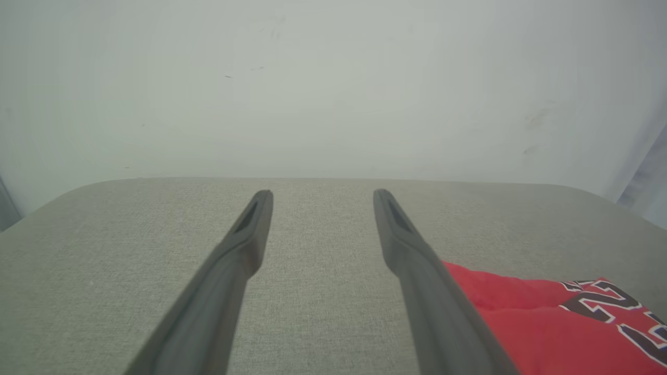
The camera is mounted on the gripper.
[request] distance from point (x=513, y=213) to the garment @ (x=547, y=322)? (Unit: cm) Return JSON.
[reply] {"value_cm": 24.8}
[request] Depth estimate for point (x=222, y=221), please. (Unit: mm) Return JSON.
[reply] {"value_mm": 342}
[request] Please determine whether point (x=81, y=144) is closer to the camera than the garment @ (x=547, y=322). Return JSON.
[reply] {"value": false}
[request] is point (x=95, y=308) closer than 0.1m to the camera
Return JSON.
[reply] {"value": false}
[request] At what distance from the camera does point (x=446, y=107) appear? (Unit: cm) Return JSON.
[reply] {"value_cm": 66.1}
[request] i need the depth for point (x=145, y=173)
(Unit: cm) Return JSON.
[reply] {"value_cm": 64.8}
